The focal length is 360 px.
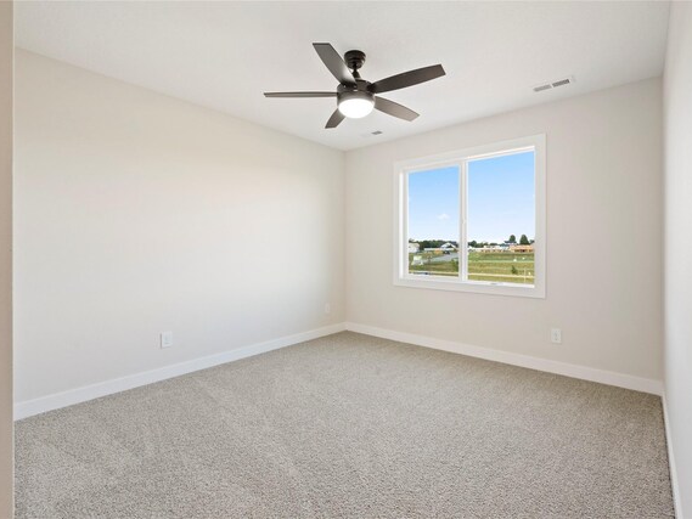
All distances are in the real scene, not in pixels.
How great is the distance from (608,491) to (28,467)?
305 centimetres

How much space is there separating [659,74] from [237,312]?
4.32 m

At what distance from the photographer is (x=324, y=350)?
4186mm

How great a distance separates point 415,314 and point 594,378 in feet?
6.27

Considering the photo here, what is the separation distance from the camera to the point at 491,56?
256cm

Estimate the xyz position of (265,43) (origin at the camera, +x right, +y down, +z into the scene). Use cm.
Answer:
(-54, -146, 245)

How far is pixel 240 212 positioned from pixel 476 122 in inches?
107

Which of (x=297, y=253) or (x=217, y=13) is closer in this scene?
(x=217, y=13)

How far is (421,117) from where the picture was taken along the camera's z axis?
375 cm

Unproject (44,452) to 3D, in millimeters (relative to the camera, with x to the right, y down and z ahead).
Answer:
(-1763, 1133, 2173)

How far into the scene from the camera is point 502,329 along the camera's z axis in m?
3.70

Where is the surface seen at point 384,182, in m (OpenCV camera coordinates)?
(0.52, -1.00, 4.72)

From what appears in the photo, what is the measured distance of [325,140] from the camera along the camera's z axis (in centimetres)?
464

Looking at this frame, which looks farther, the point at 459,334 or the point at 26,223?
the point at 459,334

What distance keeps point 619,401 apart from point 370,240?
313 cm

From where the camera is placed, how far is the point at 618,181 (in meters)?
2.99

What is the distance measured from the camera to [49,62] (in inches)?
107

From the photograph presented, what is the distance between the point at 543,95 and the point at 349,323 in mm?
3546

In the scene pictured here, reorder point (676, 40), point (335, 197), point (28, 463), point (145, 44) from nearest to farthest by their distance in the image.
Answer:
point (676, 40), point (28, 463), point (145, 44), point (335, 197)

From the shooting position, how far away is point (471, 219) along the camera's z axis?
160 inches

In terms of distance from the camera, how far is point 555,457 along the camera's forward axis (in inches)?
79.9

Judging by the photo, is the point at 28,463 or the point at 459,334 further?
the point at 459,334

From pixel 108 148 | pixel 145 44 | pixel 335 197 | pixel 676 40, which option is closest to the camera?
pixel 676 40
